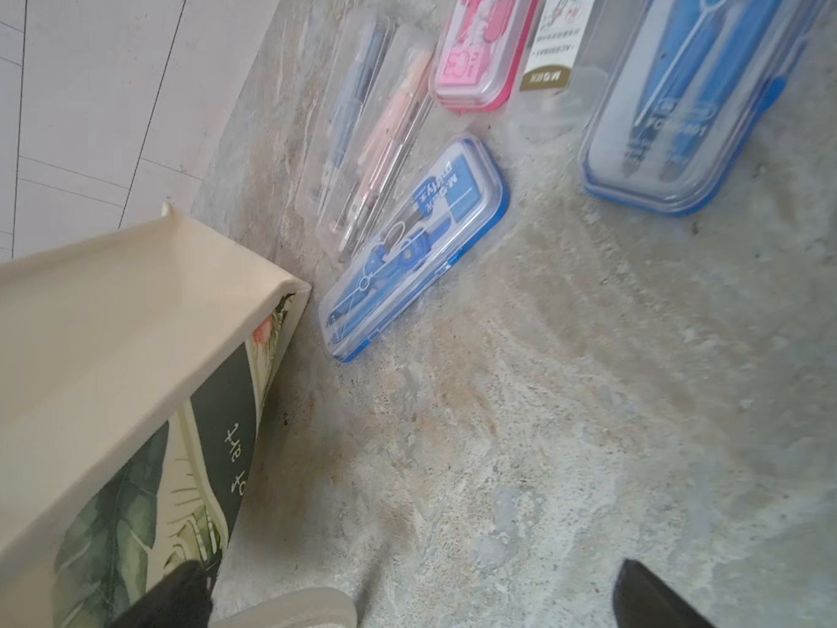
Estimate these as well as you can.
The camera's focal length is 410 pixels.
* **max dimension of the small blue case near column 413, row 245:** 154 millimetres
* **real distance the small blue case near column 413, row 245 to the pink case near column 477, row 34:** 102 millimetres
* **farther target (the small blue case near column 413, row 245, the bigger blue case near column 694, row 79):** the small blue case
